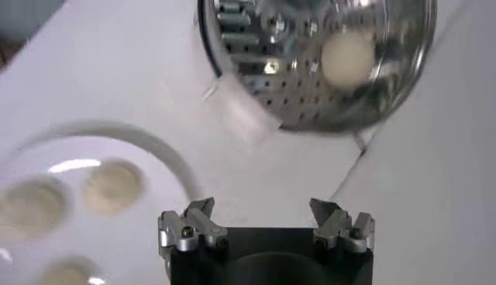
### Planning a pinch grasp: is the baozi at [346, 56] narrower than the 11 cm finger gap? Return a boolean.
true

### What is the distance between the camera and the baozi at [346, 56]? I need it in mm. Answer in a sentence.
The distance from the camera to the baozi at [346, 56] is 332 mm.

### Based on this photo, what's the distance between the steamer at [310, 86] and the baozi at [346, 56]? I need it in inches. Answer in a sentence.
The distance separating the steamer at [310, 86] and the baozi at [346, 56] is roughly 2.4 in.

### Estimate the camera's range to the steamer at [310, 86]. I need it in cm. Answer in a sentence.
Measured from the camera, the steamer at [310, 86] is 35.5 cm away.

